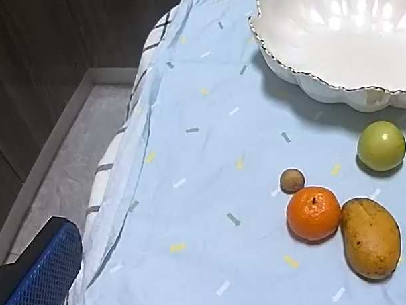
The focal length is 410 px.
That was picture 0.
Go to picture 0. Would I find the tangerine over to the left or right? right
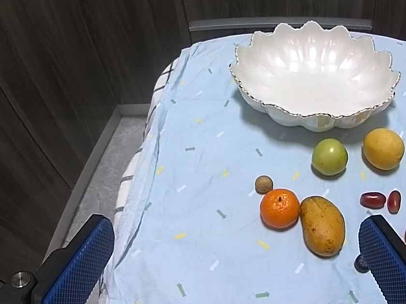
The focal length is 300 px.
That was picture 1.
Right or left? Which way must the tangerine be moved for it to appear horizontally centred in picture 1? left
